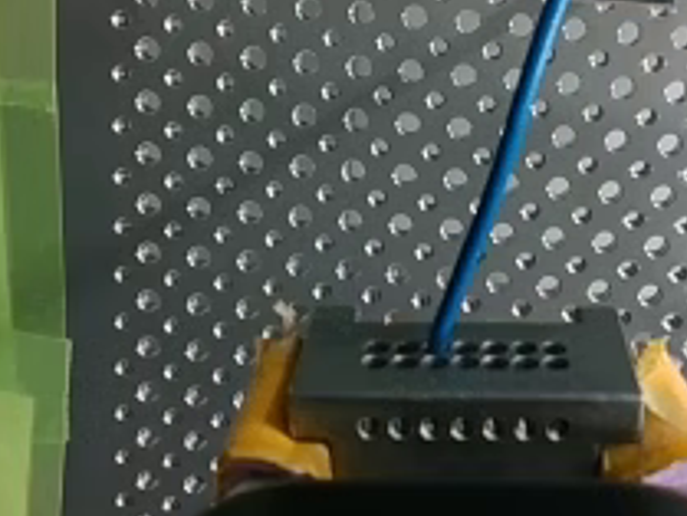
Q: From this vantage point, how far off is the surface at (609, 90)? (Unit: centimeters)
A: 36.1
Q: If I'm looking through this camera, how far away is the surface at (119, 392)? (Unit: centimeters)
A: 42.4
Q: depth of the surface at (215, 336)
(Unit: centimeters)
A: 41.1
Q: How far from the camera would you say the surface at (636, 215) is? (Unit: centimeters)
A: 37.6
